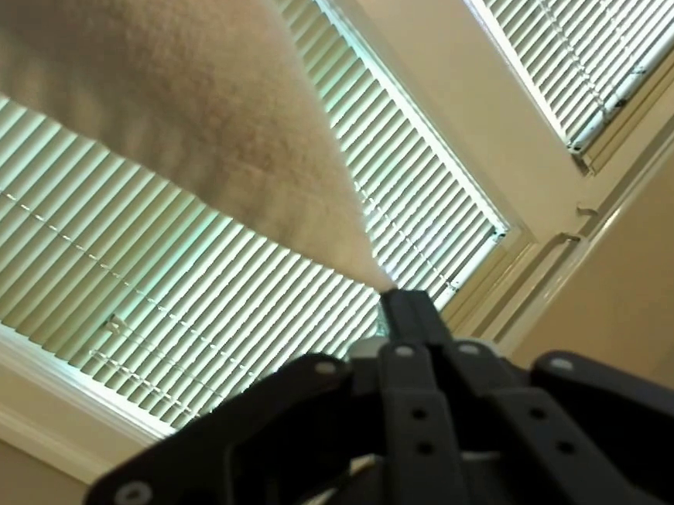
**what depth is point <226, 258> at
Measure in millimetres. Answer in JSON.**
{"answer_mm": 776}

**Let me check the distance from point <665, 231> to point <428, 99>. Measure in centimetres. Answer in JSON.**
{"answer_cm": 54.5}

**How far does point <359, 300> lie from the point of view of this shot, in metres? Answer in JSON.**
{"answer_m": 0.884}

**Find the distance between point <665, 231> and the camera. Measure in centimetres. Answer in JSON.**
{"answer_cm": 106.2}

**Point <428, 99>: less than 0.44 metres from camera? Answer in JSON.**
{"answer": false}

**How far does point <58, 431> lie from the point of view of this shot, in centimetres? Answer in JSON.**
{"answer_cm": 69.1}

